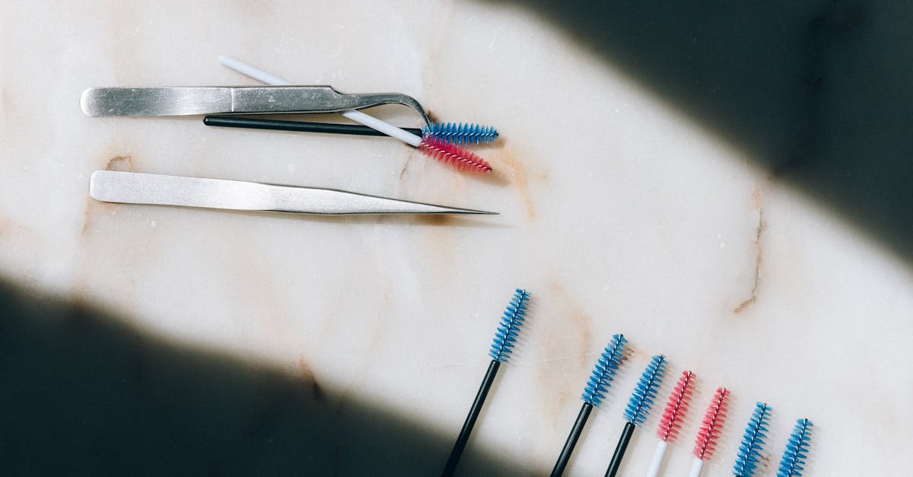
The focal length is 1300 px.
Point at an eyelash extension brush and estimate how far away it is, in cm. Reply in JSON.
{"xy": [382, 126], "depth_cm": 43.0}
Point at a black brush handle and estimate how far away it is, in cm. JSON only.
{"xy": [294, 125], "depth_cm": 43.2}
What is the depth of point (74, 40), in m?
0.443
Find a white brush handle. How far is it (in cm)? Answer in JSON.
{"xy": [347, 113], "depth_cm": 43.2}
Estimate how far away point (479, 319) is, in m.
0.435
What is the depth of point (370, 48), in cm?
43.9
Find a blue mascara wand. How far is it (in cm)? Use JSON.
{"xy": [497, 358], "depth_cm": 42.8}
